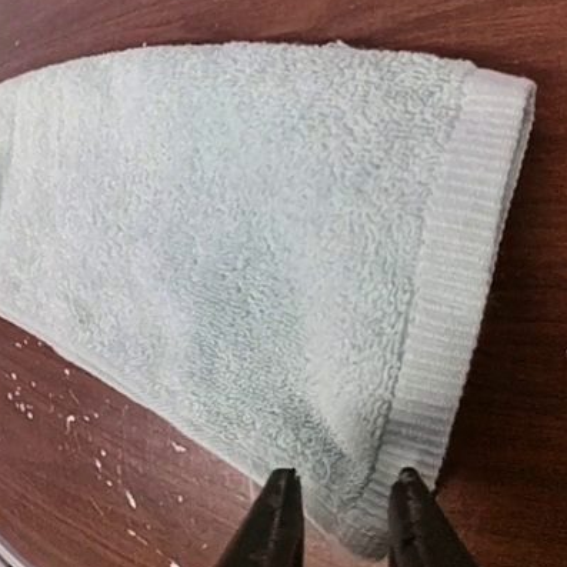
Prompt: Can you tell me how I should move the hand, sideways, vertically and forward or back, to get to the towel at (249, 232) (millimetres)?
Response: left by 26 / up by 33 / forward by 60

